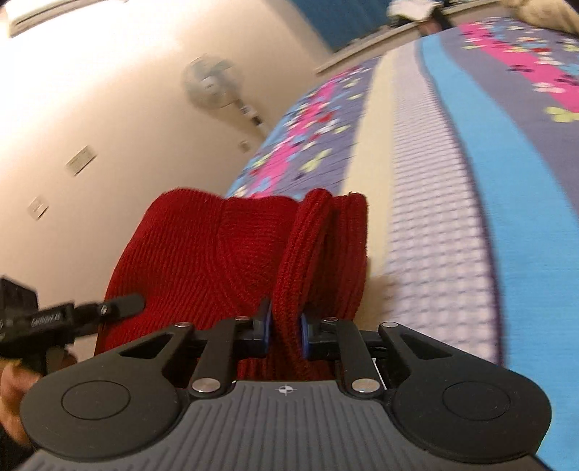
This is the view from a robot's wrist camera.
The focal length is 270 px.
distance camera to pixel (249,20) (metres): 1.46
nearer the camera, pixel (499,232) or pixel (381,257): pixel (499,232)
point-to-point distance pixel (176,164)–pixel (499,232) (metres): 1.73
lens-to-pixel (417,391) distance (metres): 0.05
